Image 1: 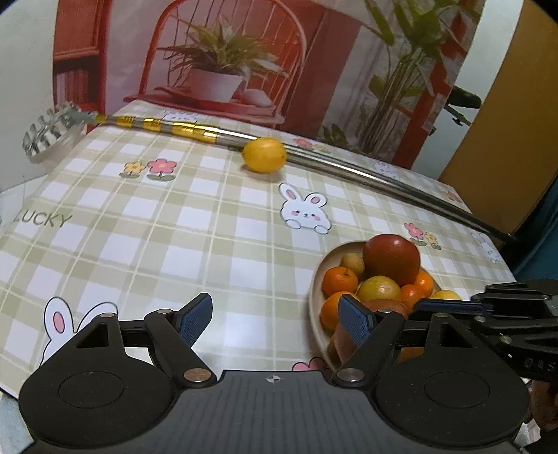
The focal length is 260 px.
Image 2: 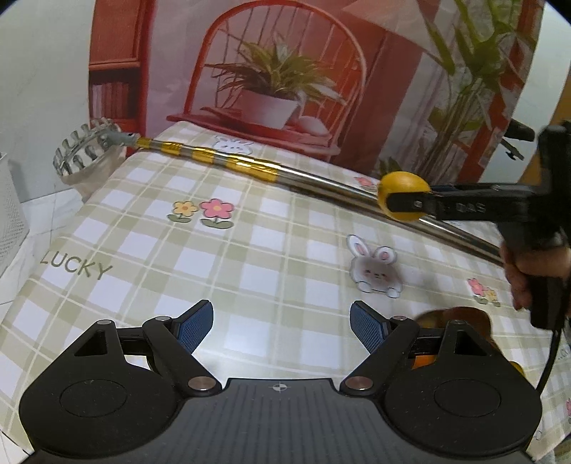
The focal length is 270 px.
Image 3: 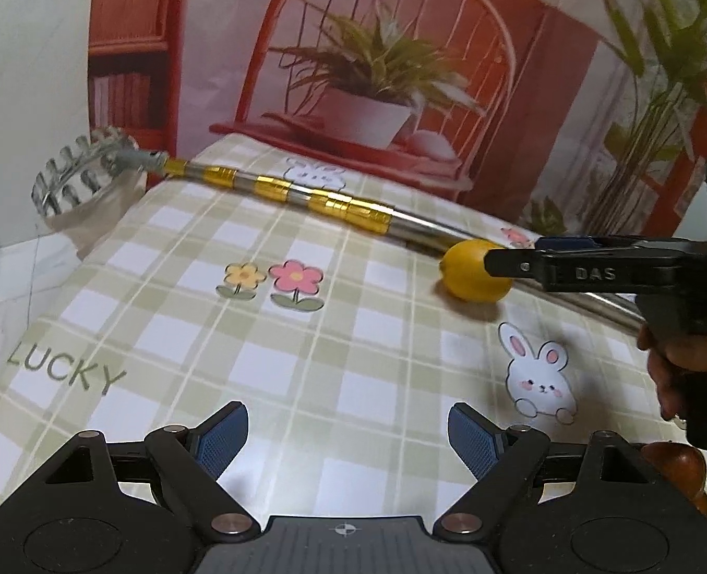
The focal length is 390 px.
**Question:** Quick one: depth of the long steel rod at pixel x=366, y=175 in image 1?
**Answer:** 0.442m

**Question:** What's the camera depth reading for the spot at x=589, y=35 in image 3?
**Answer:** 0.453m

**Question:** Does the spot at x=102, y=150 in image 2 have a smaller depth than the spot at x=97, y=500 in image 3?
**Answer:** nope

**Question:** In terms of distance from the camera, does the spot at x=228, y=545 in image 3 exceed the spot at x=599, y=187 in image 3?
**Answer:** nope

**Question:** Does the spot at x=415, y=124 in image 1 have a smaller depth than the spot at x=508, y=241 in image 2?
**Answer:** nope

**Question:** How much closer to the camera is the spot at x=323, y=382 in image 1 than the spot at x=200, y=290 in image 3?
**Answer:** 0.205m

